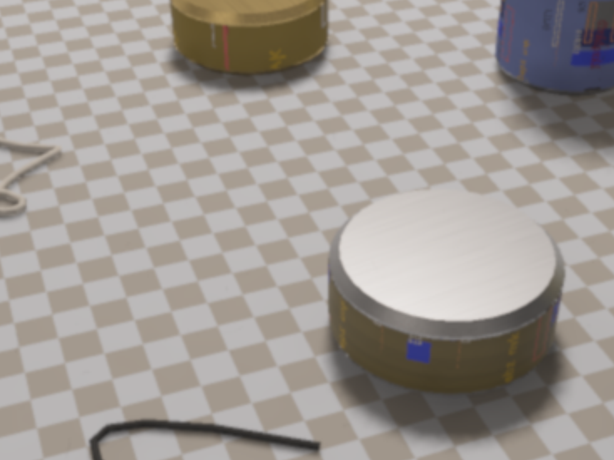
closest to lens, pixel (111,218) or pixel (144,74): Pixel (111,218).
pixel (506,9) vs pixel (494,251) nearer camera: Pixel (494,251).
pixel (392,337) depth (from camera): 35 cm.
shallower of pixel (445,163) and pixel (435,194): Pixel (435,194).
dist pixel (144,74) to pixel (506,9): 19 cm.
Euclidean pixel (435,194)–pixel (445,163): 9 cm.
